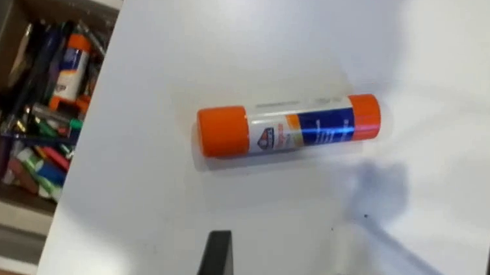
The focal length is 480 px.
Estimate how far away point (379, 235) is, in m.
0.307
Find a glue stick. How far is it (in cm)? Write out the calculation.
Pixel: (260, 128)
Edges: (198, 134), (380, 117)
Apparent span = sqrt((380 - 198)^2 + (134 - 117)^2) = 183 px
Real span ≈ 10.6 cm
Depth = focal length * real span / apparent span = 480 * 10.6 / 183 = 27.8 cm
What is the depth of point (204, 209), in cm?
28.5
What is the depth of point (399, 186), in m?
0.310
